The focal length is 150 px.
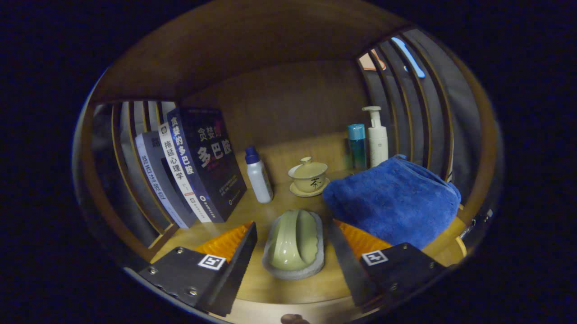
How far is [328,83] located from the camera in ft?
1.025

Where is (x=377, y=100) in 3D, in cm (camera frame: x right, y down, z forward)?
(21.7, -19.4, 28.6)

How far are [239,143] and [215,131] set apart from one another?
8.0 cm

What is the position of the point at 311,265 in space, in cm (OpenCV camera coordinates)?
(2.1, 11.4, 11.7)

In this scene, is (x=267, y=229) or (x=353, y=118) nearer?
(x=267, y=229)

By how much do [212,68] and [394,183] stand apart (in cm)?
43.7

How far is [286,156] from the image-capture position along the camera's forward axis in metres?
0.376

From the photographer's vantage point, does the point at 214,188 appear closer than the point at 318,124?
Yes

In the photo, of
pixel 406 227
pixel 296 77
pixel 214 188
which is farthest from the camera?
pixel 296 77

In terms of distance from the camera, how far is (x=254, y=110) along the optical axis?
13.22 inches

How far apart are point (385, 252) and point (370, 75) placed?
16.82 inches

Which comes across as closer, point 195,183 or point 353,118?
point 195,183

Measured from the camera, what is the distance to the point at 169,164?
0.701 feet

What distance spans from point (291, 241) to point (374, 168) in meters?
0.175

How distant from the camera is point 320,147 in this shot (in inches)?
14.55

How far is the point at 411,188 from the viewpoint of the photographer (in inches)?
5.64

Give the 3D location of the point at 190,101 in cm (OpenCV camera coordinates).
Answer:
(-29.5, -22.3, 31.4)

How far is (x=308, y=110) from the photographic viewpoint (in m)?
0.338

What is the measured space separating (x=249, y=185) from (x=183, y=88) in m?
0.382

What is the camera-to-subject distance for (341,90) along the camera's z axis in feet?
1.043

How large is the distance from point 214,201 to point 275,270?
0.624ft

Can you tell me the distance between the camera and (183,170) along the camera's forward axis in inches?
8.62

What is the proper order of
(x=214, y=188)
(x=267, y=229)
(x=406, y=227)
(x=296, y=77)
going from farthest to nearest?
(x=296, y=77), (x=214, y=188), (x=267, y=229), (x=406, y=227)
